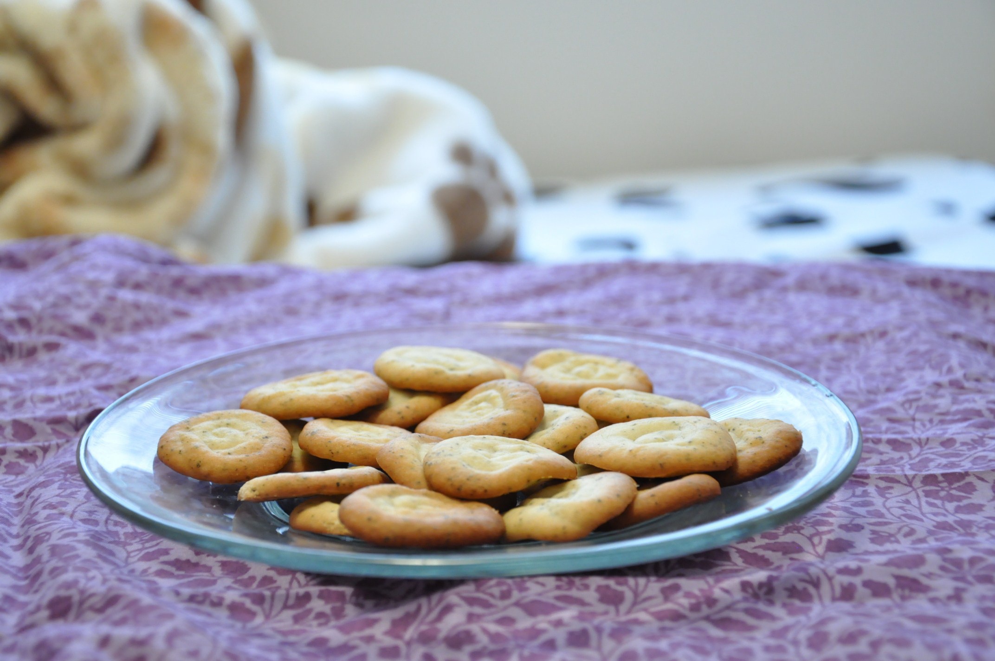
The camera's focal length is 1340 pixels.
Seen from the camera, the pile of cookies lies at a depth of 42.5 cm.
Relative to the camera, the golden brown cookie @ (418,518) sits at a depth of 38.4 cm.
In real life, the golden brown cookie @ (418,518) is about 4.8 cm long.
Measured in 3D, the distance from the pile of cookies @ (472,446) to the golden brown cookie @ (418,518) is 4.7 cm.
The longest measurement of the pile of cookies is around 20.8 cm.
